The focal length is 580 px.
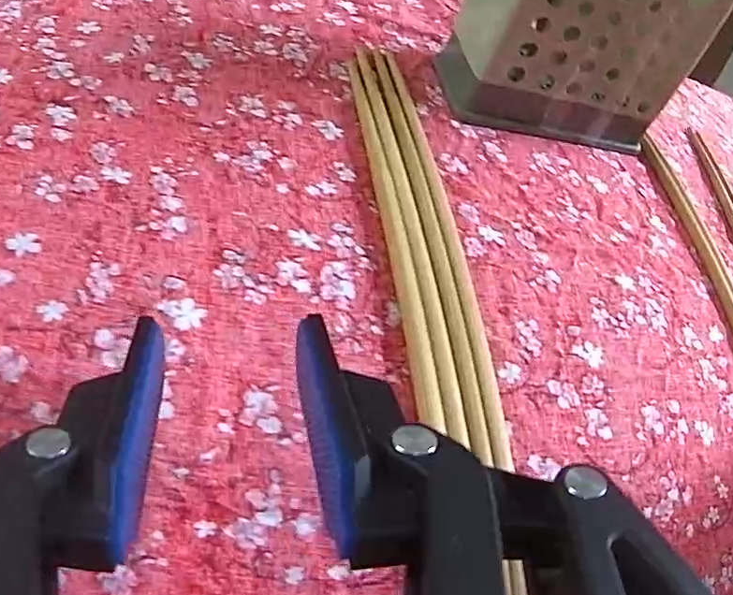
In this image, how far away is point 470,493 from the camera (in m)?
0.075

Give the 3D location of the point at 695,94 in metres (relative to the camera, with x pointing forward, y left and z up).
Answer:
(0.416, -0.293, 0.152)

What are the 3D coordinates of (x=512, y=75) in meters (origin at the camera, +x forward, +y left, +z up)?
(0.256, -0.074, 0.102)

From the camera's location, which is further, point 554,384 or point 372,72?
point 372,72

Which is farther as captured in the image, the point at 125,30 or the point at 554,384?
the point at 125,30

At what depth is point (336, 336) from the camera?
180mm

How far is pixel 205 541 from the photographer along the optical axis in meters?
0.134

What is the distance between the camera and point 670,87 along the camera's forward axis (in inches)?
10.72

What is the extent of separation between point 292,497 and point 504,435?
6.8 cm

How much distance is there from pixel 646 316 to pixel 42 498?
23.6 centimetres

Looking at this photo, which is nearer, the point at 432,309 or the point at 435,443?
the point at 435,443

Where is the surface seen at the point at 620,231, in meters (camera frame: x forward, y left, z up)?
(0.261, -0.125, 0.026)

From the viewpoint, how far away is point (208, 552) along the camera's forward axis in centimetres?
13.2

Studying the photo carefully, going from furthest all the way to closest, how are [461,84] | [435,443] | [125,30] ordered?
1. [461,84]
2. [125,30]
3. [435,443]

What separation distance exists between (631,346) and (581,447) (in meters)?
0.056

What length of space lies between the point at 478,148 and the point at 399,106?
43mm

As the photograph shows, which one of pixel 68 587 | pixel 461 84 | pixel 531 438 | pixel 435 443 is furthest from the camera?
pixel 461 84

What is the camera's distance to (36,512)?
0.061m

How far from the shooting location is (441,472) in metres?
0.078

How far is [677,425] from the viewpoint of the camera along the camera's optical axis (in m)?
0.206

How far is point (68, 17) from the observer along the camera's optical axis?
0.743 ft

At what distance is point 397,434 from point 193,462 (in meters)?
0.080

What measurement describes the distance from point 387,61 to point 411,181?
0.290 feet
